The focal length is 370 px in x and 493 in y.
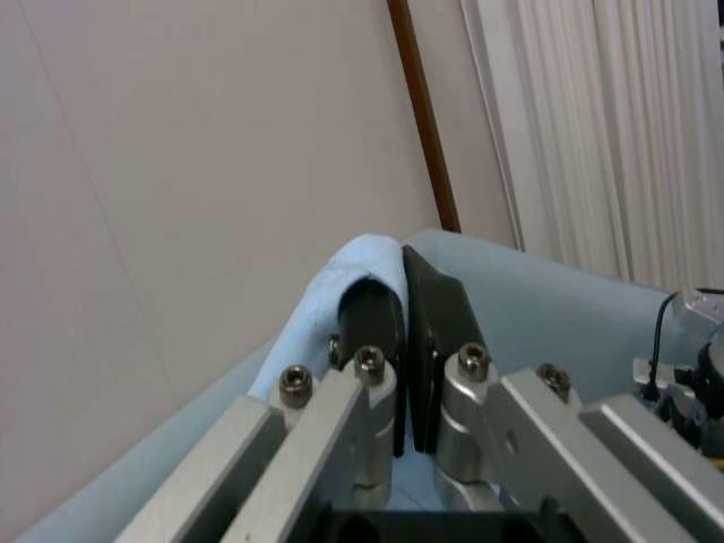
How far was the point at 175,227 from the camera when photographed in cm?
56.5

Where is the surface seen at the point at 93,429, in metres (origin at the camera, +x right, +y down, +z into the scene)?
(-0.353, 0.153, 0.485)

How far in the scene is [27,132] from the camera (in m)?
0.455

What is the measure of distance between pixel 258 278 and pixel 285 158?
7.09 inches

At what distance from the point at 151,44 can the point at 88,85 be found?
0.101 metres

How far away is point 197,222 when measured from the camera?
0.586 meters

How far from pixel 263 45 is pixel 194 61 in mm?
136

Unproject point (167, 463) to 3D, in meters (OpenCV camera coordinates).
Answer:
(-0.267, 0.197, 0.512)

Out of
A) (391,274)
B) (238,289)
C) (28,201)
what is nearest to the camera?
(391,274)

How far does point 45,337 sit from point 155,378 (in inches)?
5.28

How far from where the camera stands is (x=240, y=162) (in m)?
0.636

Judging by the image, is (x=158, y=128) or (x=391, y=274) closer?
(x=391, y=274)

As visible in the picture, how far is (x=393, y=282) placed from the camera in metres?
0.127

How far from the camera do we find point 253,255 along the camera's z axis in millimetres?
641

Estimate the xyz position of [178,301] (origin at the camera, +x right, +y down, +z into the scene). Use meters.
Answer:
(-0.277, 0.030, 0.561)

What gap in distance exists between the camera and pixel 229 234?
0.617 m

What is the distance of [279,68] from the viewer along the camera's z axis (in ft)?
2.284

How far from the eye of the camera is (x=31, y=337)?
0.447 meters

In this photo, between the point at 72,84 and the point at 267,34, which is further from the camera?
the point at 267,34

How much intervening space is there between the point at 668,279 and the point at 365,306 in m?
1.280

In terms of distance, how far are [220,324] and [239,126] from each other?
0.258 m

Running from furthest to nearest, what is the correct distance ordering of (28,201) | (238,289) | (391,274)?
1. (238,289)
2. (28,201)
3. (391,274)
